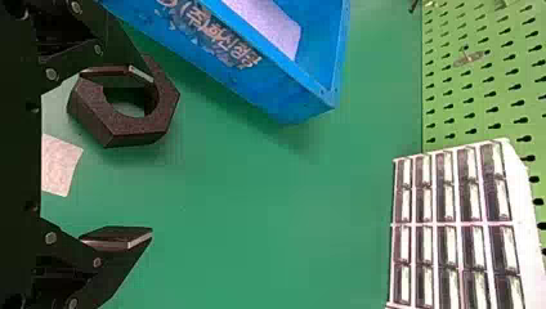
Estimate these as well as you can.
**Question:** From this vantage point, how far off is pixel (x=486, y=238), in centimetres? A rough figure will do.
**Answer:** That's 47cm.

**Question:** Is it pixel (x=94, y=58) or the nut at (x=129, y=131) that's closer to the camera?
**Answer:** The closer one is pixel (x=94, y=58).

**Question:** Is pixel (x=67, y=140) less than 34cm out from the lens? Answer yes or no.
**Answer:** yes

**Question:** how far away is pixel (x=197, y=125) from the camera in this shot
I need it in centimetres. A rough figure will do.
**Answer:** It's roughly 36cm from the lens.

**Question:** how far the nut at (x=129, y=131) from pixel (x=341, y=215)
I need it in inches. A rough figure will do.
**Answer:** Best guess: 15in.

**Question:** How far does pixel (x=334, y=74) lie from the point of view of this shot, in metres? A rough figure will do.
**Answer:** Roughly 0.41m from the viewpoint.

